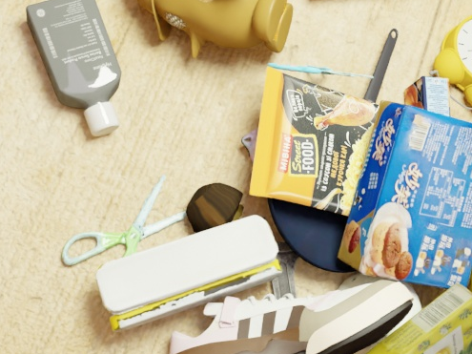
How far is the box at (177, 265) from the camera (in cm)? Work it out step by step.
Edges: (102, 300), (277, 242)
Physical size across the view ≈ 21.6 cm
Apparent size = √((277 - 102)² + (300 - 242)²) = 184 px
Focal length ≈ 870 px
Distance from the camera = focal length × physical size / apparent size = 870 × 21.6 / 184 = 102.1 cm
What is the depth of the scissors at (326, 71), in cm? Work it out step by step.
Edges: (268, 67), (372, 75)
Physical size across the view ≈ 13.2 cm
Apparent size = √((372 - 268)² + (75 - 67)²) = 104 px
Distance from the camera = focal length × physical size / apparent size = 870 × 13.2 / 104 = 110.4 cm
